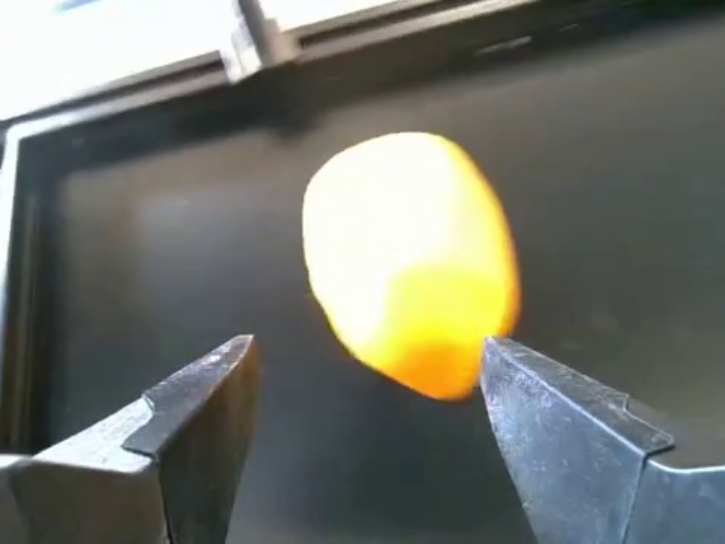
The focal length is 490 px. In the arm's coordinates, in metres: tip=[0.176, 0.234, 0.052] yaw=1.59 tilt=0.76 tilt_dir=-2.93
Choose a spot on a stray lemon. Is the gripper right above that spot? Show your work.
Stray lemon: at (414, 260)
Going straight down, the gripper lands at: (377, 363)
Offset right in the picture ~ 0.010 m
Offset up in the picture ~ 0.023 m
Picture right, in the arm's axes = (cos(yaw), sin(yaw)) = (cos(1.59), sin(1.59)) = (-0.019, 1.000)
Picture up, in the arm's axes = (-sin(yaw), cos(yaw)) = (-1.000, -0.019)
Move = offset right * picture right + offset up * picture up = 0.010 * (-0.019, 1.000) + 0.023 * (-1.000, -0.019) = (-0.023, 0.010) m
Target = tip + move = (0.176, 0.234) + (-0.023, 0.010) = (0.153, 0.244) m
Distance to move = sqrt((-0.023)**2 + 0.010**2) = 0.025 m
Lined up (within 0.02 m)? 0.025 >= 0.02, so no
